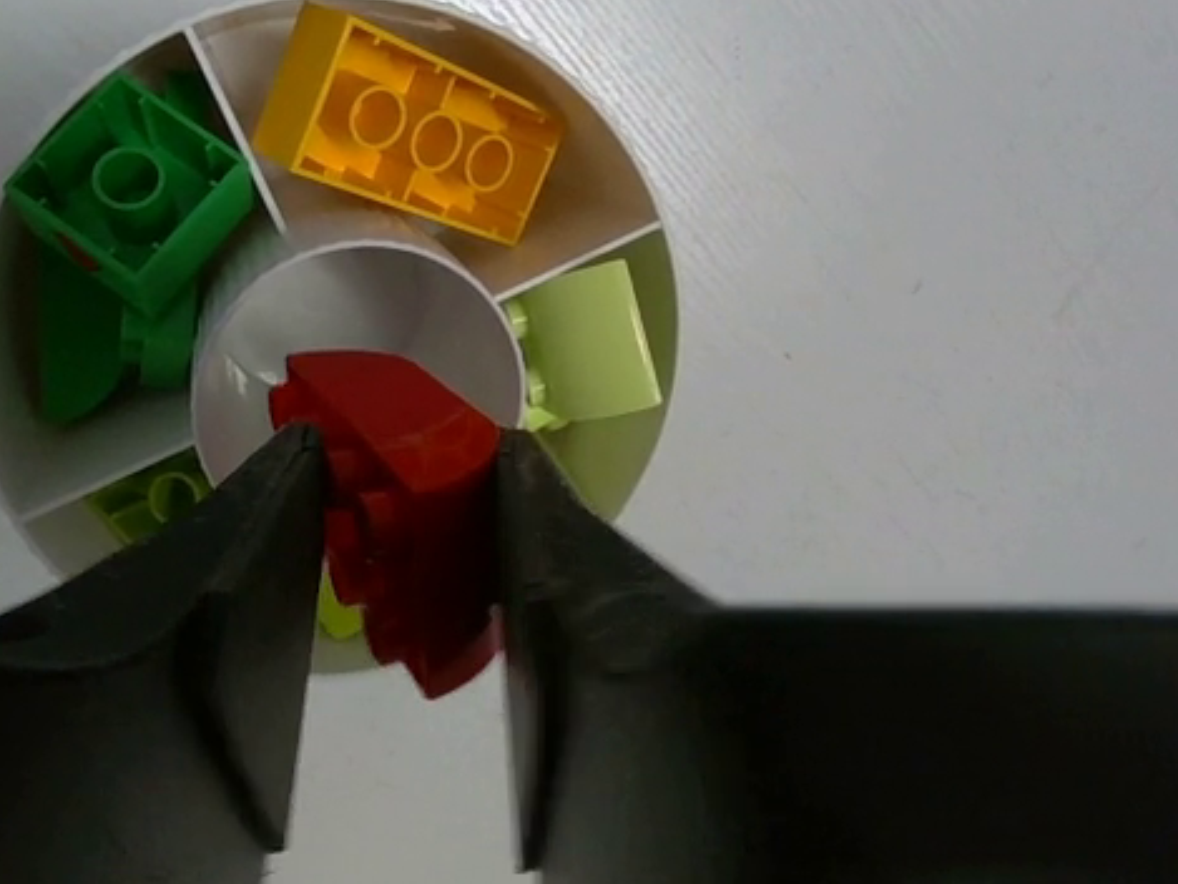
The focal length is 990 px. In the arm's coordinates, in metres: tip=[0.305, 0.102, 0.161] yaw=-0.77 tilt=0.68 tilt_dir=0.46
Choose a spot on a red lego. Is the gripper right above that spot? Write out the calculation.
Red lego: at (410, 556)
Going straight down, the gripper lands at: (410, 452)
Offset right in the image ≈ -0.005 m
Offset up in the image ≈ -0.005 m
Image right, in the arm's axes = (cos(yaw), sin(yaw)) = (cos(-0.77), sin(-0.77)) = (0.718, -0.696)
Image up, in the arm's axes = (-sin(yaw), cos(yaw)) = (0.696, 0.718)
Move = offset right · image right + offset up · image up = -0.005 · (0.718, -0.696) + (-0.005) · (0.696, 0.718) = (-0.007, 0.000) m
New position = tip + move = (0.305, 0.102) + (-0.007, 0.000) = (0.298, 0.102) m
Length of the move = √((-0.007)² + 0.000²) = 0.007 m
Lined up (within 0.02 m)? 0.007 < 0.02, so yes
